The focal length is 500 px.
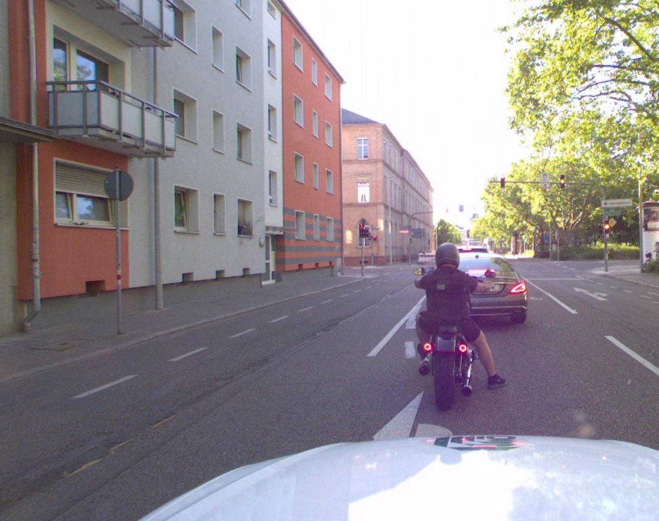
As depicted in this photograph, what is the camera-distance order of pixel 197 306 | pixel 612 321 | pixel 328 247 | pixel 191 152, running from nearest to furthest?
pixel 612 321, pixel 197 306, pixel 191 152, pixel 328 247

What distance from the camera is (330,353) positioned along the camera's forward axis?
25.9 feet

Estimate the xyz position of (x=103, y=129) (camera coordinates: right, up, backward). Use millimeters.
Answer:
(-4397, 2701, -11980)

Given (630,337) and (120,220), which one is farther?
(120,220)

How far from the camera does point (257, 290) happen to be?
20843 millimetres

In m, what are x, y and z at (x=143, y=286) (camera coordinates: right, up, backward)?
(-4.42, -0.61, -14.65)

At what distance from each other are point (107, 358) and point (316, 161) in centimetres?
2010

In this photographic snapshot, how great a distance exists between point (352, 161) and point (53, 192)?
39.2 m

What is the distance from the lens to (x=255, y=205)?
20846 millimetres

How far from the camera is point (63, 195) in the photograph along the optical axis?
1300cm

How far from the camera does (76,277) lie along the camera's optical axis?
41.3 ft

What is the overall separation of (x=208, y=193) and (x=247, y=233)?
9.16 ft

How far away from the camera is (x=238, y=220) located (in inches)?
787

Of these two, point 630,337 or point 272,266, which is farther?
point 272,266

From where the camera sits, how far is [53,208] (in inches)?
472

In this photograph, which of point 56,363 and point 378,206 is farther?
point 378,206

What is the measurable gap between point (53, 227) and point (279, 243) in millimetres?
12205

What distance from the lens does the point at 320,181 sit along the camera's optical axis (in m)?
28.5

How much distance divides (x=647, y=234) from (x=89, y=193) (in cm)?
2871

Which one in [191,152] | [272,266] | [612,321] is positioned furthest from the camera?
[272,266]

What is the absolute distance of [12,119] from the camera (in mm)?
11348

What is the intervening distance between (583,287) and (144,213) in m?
14.5

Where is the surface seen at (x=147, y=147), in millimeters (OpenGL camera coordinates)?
(-3891, 2578, -13027)
